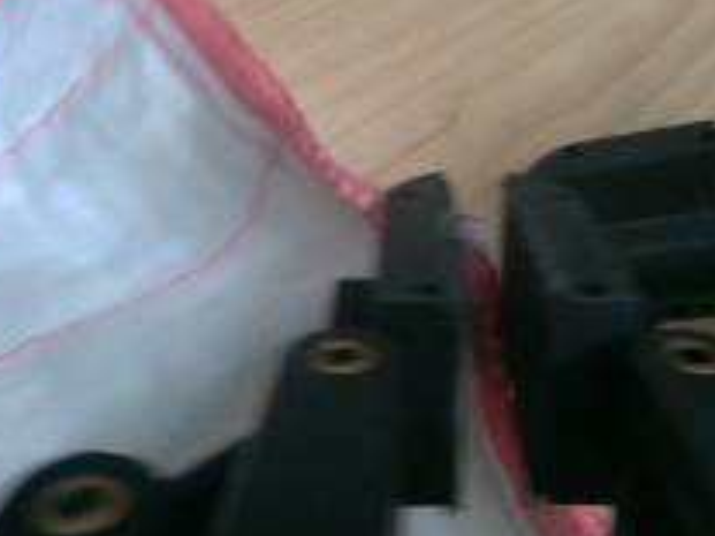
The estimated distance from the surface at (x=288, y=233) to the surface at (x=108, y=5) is 0.07 meters.
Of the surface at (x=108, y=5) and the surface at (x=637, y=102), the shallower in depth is the surface at (x=108, y=5).
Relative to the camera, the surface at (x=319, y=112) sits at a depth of 0.18 meters.
